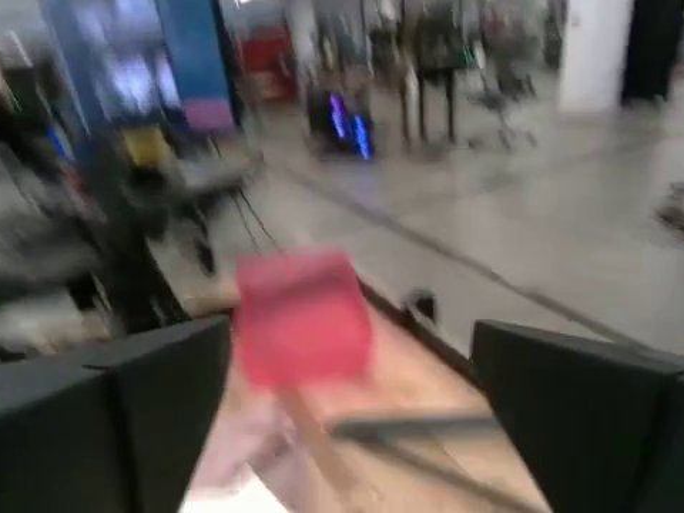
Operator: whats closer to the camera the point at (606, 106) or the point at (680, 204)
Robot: point at (680, 204)
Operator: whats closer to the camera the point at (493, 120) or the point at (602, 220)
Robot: point at (602, 220)
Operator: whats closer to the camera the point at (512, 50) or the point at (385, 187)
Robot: point at (385, 187)
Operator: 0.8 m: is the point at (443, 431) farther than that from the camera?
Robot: no
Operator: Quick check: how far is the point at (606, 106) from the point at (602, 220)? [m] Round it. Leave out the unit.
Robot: 2.7
